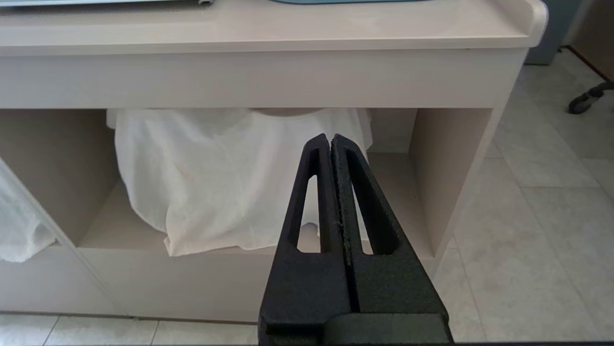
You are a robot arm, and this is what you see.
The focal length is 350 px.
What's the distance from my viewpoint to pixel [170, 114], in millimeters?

Somewhere near 646 mm.

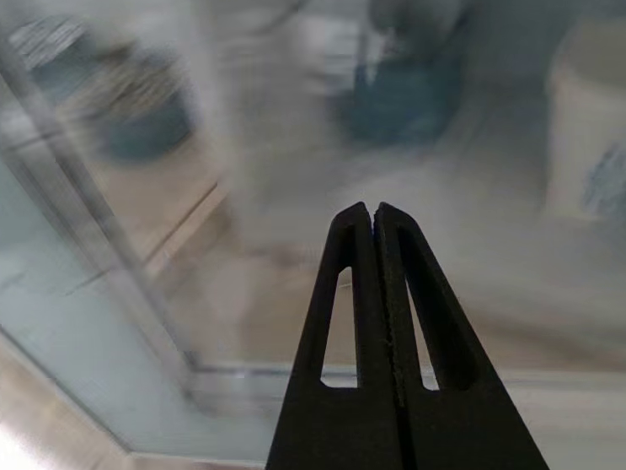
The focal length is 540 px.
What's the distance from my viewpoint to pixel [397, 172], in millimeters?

Somewhere near 415 mm.

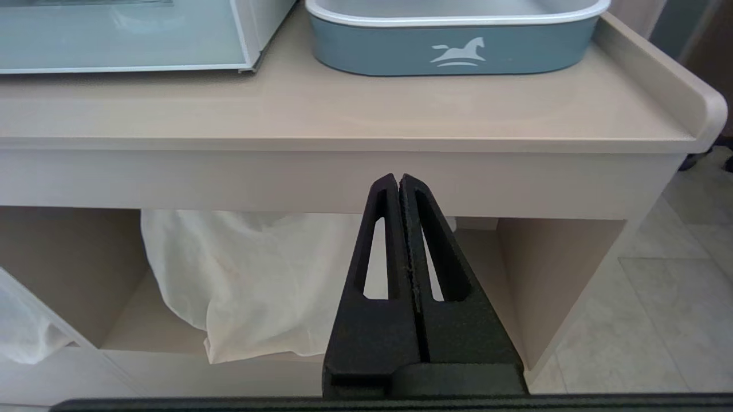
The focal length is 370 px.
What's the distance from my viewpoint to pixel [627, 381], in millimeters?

Somewhere near 1005 mm.

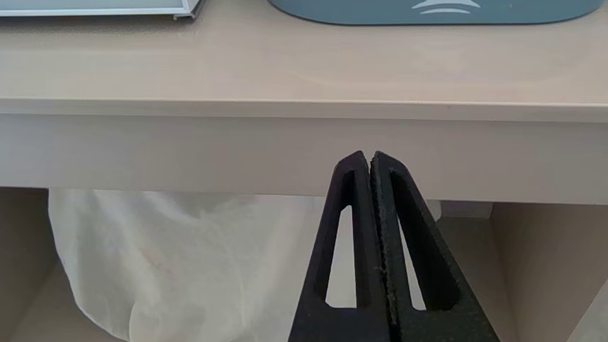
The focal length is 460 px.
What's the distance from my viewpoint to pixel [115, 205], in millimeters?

Somewhere near 593 mm.

